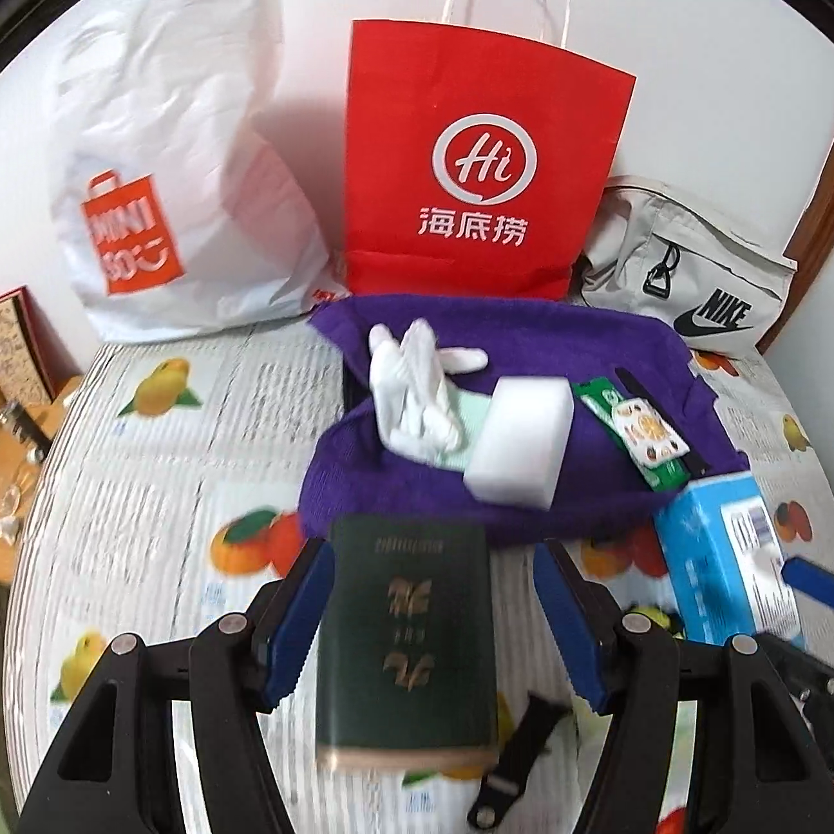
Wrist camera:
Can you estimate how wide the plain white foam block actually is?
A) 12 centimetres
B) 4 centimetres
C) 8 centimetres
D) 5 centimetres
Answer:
D
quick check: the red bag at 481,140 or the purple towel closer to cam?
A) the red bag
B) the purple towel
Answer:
A
